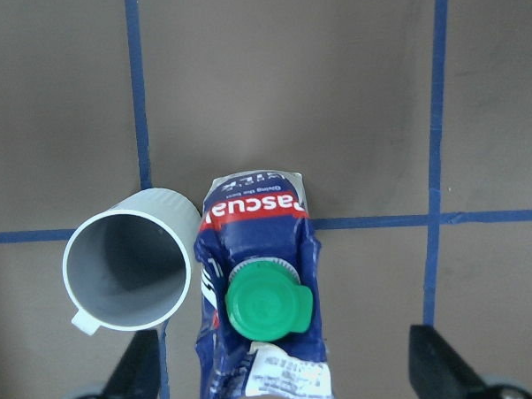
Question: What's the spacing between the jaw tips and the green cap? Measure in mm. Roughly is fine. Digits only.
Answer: 13

